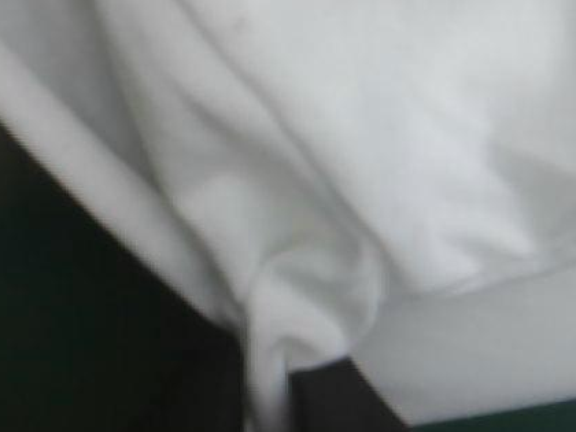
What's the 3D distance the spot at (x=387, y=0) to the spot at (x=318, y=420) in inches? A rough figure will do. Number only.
2
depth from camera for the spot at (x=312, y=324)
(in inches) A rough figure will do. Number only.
4
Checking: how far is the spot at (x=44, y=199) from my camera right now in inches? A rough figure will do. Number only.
4
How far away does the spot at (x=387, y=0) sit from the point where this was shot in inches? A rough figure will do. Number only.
4
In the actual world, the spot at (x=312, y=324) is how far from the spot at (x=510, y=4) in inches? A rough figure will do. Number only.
2
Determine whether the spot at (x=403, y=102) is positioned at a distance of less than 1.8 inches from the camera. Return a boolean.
false
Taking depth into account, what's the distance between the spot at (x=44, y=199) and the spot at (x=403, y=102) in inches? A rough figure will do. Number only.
2
